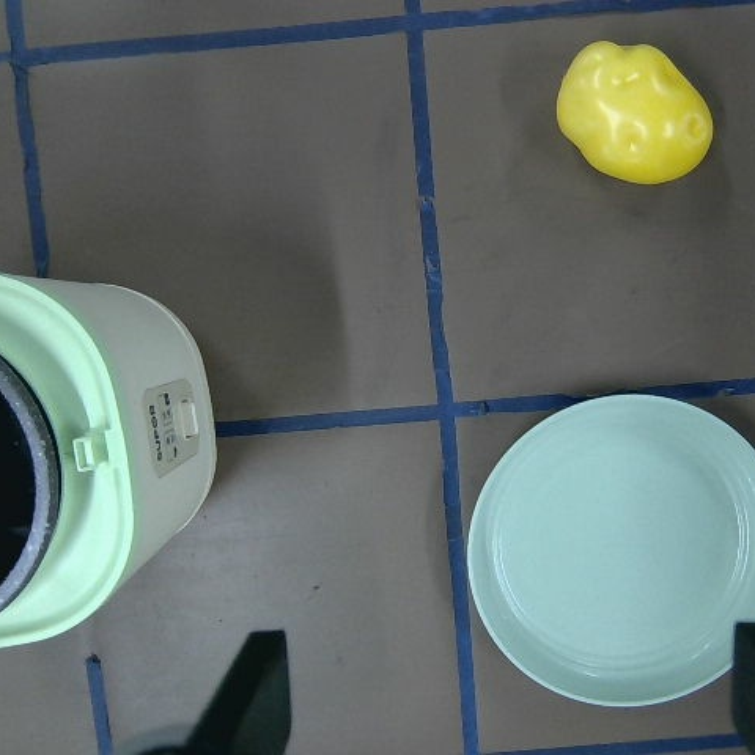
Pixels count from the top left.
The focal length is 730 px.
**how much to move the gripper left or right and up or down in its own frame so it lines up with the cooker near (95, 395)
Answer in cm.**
Left by 16.4 centimeters, up by 3.7 centimeters.

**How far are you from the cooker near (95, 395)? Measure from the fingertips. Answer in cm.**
Approx. 22.8 centimeters.

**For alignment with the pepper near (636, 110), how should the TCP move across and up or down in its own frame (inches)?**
Right by 3.6 inches, up by 7.2 inches.

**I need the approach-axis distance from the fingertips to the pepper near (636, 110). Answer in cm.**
Approx. 26.4 centimeters.

